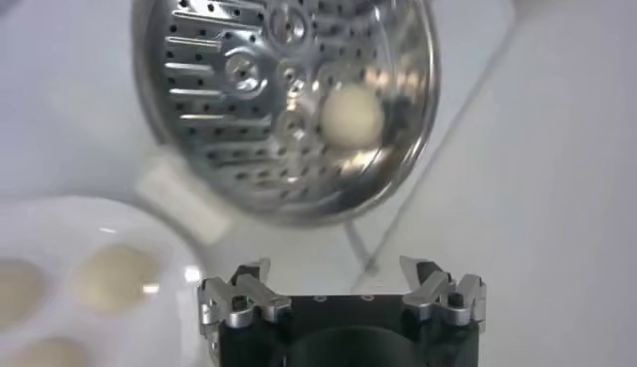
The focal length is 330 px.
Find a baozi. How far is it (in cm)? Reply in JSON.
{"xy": [350, 117], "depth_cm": 35.6}
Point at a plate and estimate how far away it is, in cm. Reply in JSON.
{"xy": [59, 224], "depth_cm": 37.9}
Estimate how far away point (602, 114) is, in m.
0.904
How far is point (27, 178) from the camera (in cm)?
36.8
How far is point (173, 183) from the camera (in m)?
0.264
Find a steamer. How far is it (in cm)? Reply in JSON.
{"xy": [219, 110], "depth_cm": 32.2}
